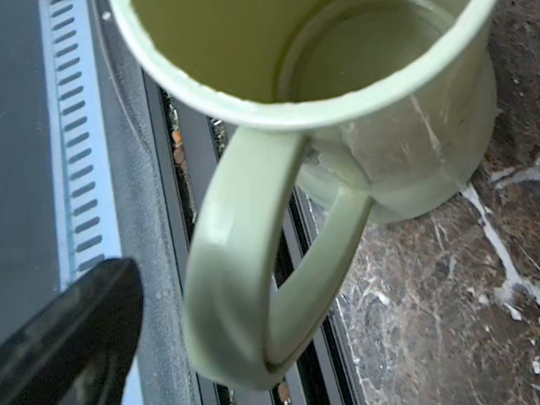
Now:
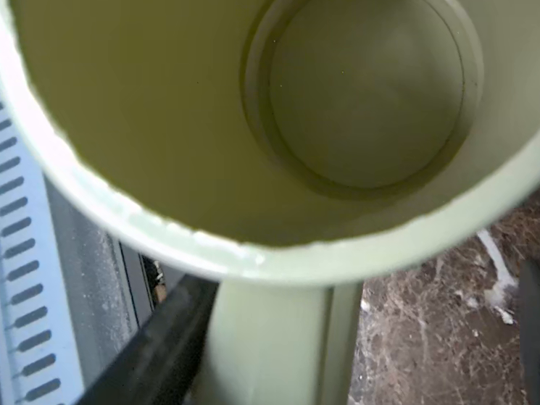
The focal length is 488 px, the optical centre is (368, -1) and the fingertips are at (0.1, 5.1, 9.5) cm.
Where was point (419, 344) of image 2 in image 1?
[434, 337]
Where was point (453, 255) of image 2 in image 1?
[464, 255]
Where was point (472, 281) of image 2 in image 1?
[483, 279]
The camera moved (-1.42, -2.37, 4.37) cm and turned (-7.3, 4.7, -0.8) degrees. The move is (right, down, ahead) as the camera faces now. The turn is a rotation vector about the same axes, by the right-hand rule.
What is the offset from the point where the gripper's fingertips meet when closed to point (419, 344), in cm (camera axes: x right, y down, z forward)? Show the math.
Match in image 1: (434, 337)
Lens distortion: small
Without the rotation = (434, 337) rotated by (7.3, -4.7, 0.8) degrees = (386, 251)
Parallax in y = 251 - 344 = -93 px
Pixels from centre = 251 - (-1) = 252 px
Depth = (focal length · move down - pixels from centre · move ahead) / parallax = (488 · (-2.37) - 252 · 4.37) / (-93) = (-1156.56 - 1101.24) / (-93) = -2257.8 / (-93) = 24.3 cm
Right of the camera ≈ 2.5 cm
Down from the camera ≈ 16.0 cm
From the fingertips = (right, down, depth) - fingertips = (2.5, 16.0, 24.3) - (0.1, 5.1, 9.5) = (2.4, 10.9, 14.8) cm
Between the fingers? no
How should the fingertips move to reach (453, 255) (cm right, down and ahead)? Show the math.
Match in image 1: (464, 255)
Lens distortion: small
Without the rotation = (464, 255) rotated by (7.3, -4.7, 0.8) degrees = (416, 179)
Parallax in y = 179 - 255 = -76 px
Pixels from centre = 179 - (-1) = 180 px
Depth = (focal length · move down - pixels from centre · move ahead) / parallax = (488 · (-2.37) - 180 · 4.37) / (-76) = (-1156.56 - 786.6) / (-76) = -1943.16 / (-76) = 25.6 cm
Right of the camera ≈ 4.5 cm
Down from the camera ≈ 12.6 cm
From the fingertips = (right, down, depth) - fingertips = (4.5, 12.6, 25.6) - (0.1, 5.1, 9.5) = (4.4, 7.5, 16.1) cm
Between the fingers? no
